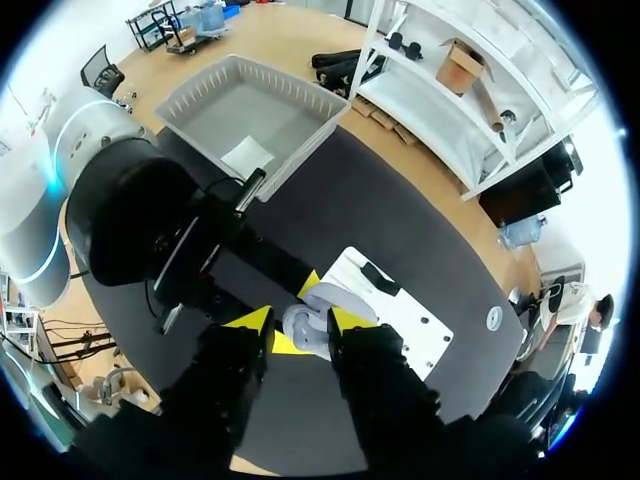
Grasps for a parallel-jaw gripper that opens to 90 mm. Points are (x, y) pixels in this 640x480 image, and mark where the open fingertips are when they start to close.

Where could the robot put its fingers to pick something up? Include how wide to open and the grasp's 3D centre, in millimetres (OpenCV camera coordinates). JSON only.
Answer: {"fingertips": [[368, 290], [382, 269]], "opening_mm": 41, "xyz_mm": [110, 75, 323]}

